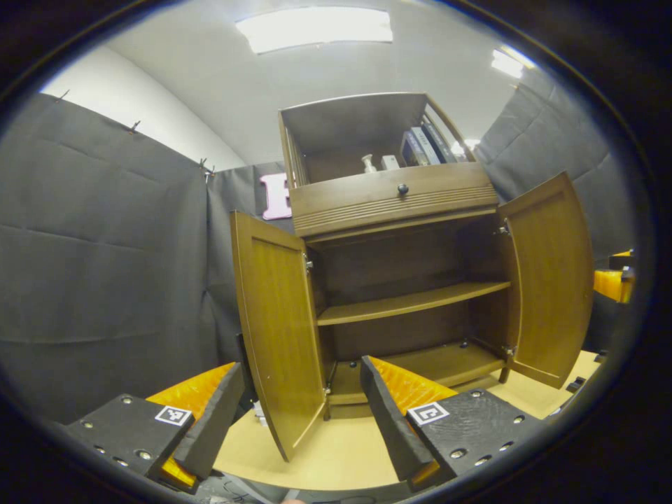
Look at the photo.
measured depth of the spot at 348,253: 0.843m
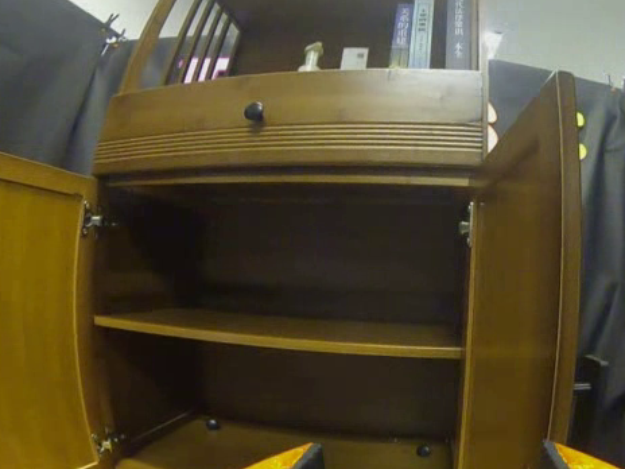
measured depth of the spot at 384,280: 0.799m
